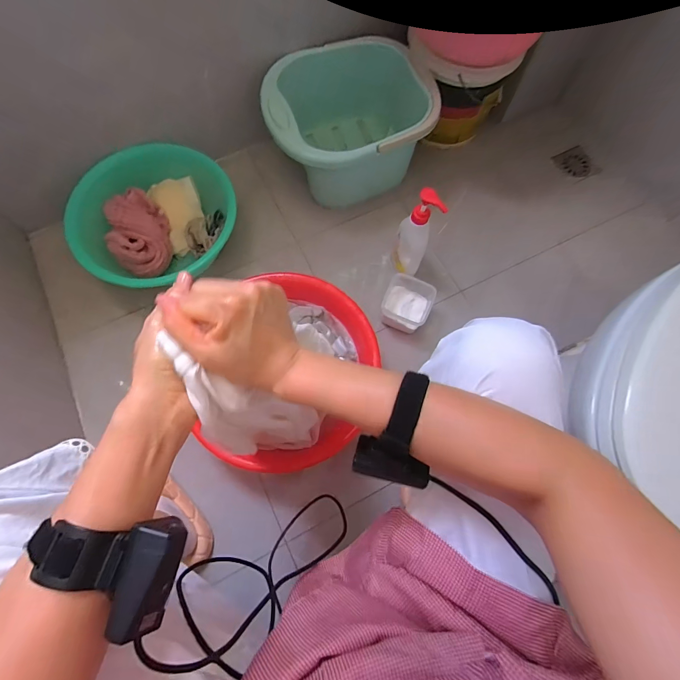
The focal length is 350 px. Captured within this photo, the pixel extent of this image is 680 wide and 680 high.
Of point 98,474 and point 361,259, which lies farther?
point 361,259

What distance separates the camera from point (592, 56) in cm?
103.9

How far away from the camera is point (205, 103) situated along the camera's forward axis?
87.2 centimetres

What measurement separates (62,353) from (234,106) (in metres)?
0.720

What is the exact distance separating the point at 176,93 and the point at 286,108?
30.7 cm

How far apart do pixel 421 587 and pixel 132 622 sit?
25.3 cm

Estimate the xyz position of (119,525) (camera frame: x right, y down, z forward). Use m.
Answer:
(-0.157, 0.132, 0.252)

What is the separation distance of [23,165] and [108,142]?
177mm

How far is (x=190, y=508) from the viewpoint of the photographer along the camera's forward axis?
2.252 feet

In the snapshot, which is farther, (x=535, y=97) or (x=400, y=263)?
(x=535, y=97)

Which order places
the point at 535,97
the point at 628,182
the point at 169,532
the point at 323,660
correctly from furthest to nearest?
the point at 535,97 > the point at 628,182 > the point at 323,660 > the point at 169,532

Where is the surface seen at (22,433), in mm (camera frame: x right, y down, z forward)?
(-487, 144, 545)

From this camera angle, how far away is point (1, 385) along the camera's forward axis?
1.885ft

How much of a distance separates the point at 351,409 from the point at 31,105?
0.905 m

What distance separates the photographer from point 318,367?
0.313 m

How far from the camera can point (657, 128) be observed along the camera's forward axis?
97.2 centimetres

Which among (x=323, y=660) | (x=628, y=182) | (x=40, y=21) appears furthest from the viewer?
(x=628, y=182)

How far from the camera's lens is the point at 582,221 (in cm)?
93.0

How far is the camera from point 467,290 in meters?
0.854

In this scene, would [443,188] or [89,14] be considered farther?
[443,188]

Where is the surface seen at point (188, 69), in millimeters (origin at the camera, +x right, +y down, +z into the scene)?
(-347, -620, 814)

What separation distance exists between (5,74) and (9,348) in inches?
19.83

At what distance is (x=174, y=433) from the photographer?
0.944 feet
